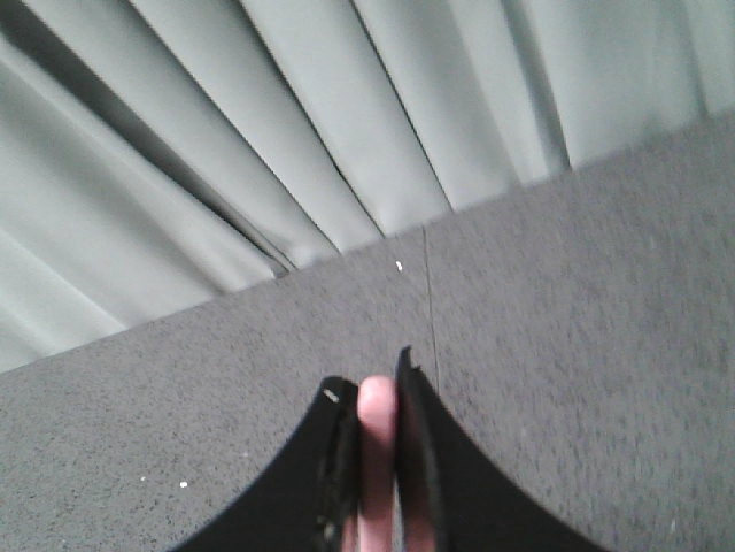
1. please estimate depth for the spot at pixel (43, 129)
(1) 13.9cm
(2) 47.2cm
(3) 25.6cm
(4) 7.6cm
2
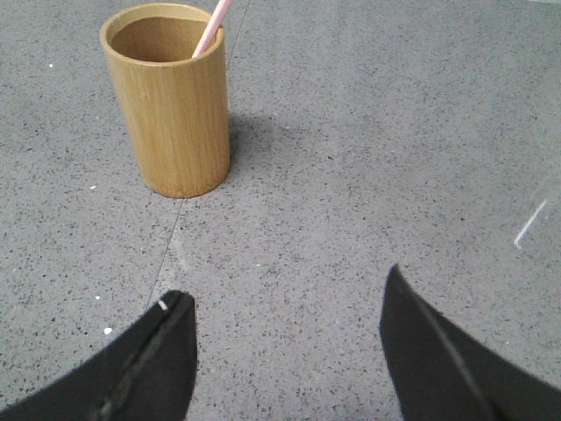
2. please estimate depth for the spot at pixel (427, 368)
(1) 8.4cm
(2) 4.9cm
1
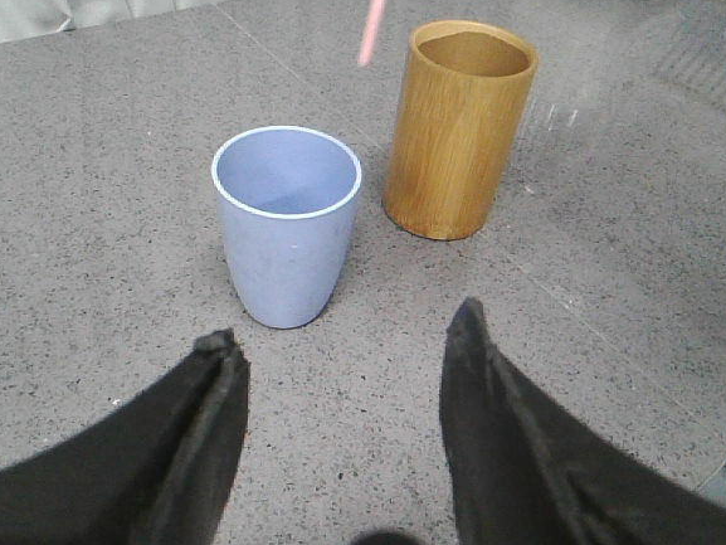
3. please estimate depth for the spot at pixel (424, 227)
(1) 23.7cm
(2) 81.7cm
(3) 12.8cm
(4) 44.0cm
4
